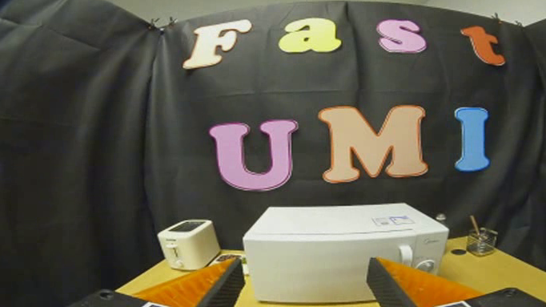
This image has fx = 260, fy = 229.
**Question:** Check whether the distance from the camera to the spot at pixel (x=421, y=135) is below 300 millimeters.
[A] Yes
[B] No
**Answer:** B

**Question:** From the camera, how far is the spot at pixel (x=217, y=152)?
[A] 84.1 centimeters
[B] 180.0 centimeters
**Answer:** A

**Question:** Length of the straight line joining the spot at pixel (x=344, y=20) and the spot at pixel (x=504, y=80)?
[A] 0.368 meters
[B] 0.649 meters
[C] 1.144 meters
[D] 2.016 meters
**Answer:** B

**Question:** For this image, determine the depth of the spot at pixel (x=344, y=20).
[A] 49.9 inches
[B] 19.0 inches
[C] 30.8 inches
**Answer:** C

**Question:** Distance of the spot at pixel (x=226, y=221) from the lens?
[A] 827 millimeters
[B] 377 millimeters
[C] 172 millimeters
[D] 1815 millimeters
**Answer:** A

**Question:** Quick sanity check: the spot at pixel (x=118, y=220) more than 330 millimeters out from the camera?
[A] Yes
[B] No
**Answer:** A

